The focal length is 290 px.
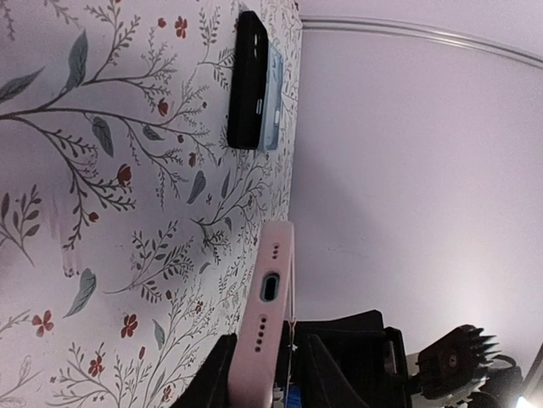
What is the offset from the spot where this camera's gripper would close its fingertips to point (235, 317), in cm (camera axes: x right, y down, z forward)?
(-4.6, 10.8, 27.8)

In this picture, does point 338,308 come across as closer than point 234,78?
No

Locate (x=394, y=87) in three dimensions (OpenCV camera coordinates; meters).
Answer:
(0.305, -0.273, 0.620)

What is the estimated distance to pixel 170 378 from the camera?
0.680 ft

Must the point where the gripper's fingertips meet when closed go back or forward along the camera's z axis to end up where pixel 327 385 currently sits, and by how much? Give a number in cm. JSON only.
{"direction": "back", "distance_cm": 3.4}

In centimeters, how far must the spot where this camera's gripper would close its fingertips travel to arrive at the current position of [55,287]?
9.8

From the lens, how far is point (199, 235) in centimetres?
24.6

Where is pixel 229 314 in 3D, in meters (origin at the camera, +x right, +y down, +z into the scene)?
(-0.050, 0.144, 0.342)

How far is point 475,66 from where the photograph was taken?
554mm

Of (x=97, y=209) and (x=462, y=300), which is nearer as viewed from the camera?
(x=97, y=209)

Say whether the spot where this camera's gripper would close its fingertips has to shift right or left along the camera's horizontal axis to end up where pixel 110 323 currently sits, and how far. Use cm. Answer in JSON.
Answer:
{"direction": "left", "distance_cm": 9.1}

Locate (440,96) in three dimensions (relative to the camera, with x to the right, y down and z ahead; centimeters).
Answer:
(42.1, -25.4, 59.4)

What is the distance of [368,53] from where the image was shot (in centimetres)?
62.2

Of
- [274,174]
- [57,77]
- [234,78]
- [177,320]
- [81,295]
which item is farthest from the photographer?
[274,174]

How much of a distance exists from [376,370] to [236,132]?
0.807 ft

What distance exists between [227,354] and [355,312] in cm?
75.6

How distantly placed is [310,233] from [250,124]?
18.08 inches

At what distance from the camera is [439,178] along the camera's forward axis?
24.67 inches

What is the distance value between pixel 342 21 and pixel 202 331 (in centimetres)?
70.1

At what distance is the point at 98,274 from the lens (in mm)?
130

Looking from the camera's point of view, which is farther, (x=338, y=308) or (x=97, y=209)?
(x=338, y=308)

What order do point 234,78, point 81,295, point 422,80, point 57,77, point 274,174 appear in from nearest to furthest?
1. point 57,77
2. point 81,295
3. point 234,78
4. point 274,174
5. point 422,80

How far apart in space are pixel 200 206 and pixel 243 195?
107 millimetres

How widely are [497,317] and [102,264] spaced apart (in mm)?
971

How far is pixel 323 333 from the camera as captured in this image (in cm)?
17.8

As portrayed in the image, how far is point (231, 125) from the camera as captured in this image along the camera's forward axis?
0.278 metres

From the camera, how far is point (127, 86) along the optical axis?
0.442 ft
